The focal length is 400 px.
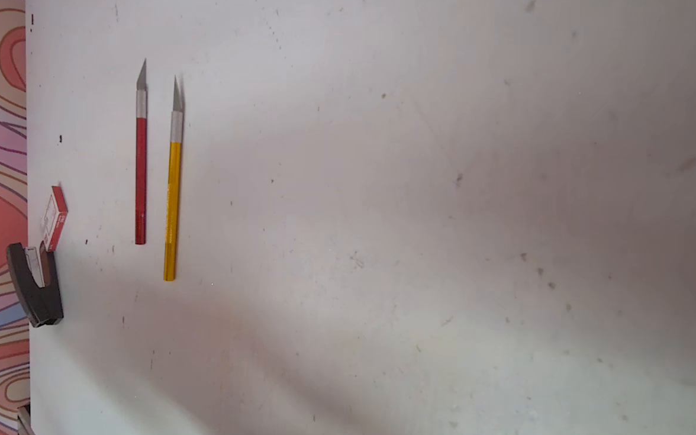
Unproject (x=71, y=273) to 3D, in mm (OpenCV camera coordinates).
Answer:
(-314, 58, 392)

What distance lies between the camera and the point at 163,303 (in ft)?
0.927

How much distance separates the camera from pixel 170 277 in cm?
27.2

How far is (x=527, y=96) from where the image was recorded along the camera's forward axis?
15.7 cm

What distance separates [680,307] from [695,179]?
3.3 centimetres

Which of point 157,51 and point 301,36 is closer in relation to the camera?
point 301,36

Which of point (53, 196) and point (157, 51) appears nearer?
point (157, 51)

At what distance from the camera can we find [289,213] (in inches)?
8.43

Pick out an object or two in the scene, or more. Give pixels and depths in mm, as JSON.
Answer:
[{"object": "small red box", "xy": [57, 218], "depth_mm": 398}, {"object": "black stapler", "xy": [36, 287], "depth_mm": 396}]

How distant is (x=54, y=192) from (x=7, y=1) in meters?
0.336

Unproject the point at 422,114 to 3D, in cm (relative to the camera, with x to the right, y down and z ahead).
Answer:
(2.7, -3.8, 17.7)

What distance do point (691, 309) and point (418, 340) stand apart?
3.07 inches

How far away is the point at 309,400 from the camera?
20.4 centimetres

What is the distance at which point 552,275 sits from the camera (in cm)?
15.1

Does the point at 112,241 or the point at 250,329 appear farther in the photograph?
the point at 112,241

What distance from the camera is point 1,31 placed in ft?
1.647

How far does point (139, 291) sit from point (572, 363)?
29.3 centimetres

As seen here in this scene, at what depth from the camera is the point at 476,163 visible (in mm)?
165
